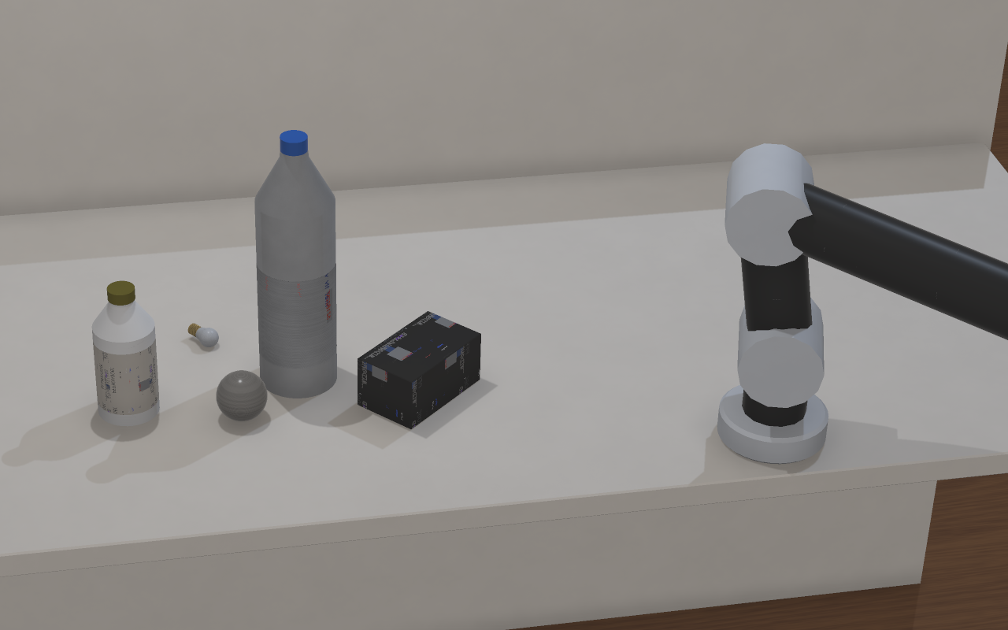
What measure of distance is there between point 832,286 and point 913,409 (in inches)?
10.63

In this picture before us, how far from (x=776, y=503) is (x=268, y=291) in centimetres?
116.7

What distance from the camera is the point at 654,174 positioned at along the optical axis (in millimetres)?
3096

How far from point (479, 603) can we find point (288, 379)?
93.7 cm

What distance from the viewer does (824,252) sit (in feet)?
7.834

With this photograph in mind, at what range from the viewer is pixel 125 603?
332.3cm

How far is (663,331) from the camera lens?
2769mm

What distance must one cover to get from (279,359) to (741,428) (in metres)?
0.519

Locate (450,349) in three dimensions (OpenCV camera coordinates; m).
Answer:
(-0.060, 0.038, 2.607)

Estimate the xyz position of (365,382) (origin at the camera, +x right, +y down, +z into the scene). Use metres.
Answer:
(-0.154, 0.075, 2.595)

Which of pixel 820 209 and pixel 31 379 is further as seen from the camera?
pixel 31 379

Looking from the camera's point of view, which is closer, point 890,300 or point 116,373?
point 116,373

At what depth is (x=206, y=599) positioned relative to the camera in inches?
131.85

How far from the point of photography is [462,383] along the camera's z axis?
8.663ft

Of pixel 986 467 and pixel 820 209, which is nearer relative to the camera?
pixel 820 209

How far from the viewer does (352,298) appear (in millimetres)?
2812

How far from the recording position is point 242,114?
2.946 metres
